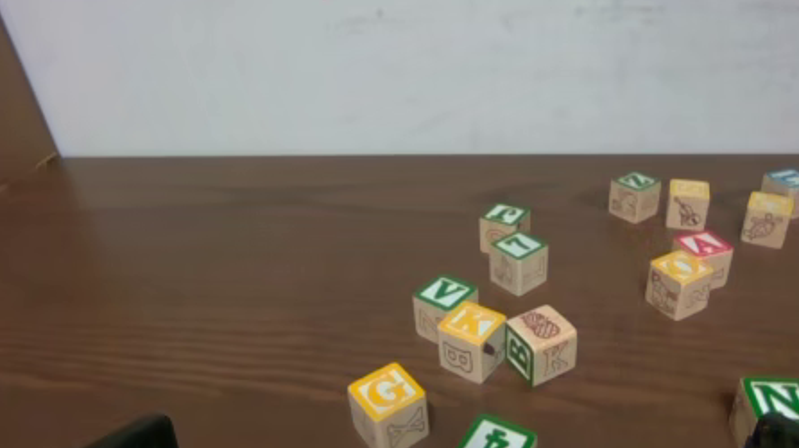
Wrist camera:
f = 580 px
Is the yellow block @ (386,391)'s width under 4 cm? Yes.
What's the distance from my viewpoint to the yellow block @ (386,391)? Around 11.5 in.
